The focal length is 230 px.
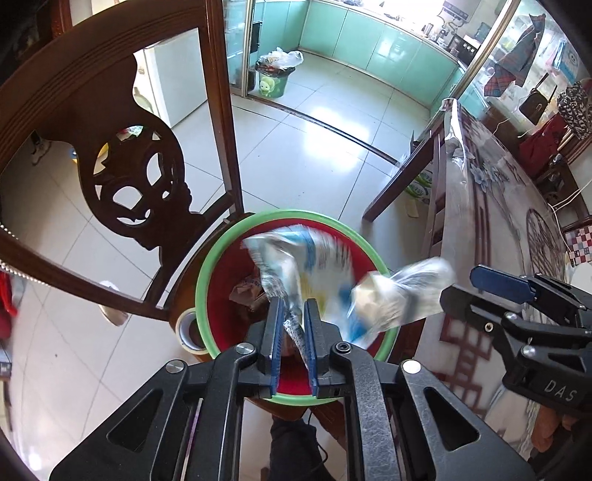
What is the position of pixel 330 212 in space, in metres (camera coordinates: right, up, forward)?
(0.187, 0.150, 1.087)

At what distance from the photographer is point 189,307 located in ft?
1.493

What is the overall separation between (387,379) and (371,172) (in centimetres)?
134.5

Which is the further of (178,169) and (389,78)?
(389,78)

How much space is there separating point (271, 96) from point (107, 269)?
4.970ft

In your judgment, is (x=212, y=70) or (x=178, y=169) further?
(x=178, y=169)

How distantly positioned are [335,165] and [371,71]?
170.8 centimetres

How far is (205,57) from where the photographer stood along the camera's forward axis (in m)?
0.227

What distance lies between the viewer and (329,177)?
117.6cm

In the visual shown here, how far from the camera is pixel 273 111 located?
4.413 feet

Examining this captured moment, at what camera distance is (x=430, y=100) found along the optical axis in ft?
5.916

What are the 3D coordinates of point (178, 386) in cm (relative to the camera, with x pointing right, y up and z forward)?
(-3.6, -4.6, 5.5)

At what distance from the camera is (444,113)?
46.0 centimetres

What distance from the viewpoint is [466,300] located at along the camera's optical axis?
94 millimetres

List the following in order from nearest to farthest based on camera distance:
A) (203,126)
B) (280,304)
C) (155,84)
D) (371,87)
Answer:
(280,304), (155,84), (203,126), (371,87)

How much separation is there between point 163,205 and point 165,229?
0.048 metres

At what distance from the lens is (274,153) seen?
1.187 metres

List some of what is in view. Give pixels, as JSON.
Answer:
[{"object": "crumpled blue-and-white wrapper", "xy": [306, 266]}]
